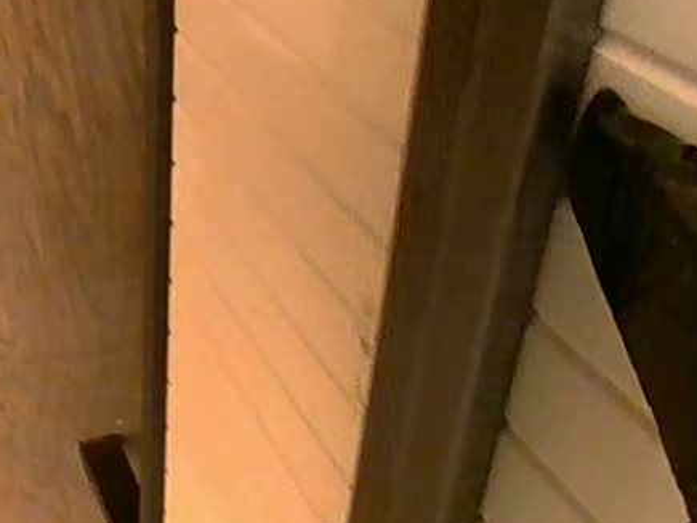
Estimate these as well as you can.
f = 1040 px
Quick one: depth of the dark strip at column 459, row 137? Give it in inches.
5.5in.
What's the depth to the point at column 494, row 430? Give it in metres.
0.162m.
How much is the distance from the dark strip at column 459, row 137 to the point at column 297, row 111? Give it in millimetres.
75mm.
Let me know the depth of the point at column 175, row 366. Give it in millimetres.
326mm.
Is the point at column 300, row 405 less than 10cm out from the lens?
Nope.
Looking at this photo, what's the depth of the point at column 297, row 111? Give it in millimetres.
209mm.
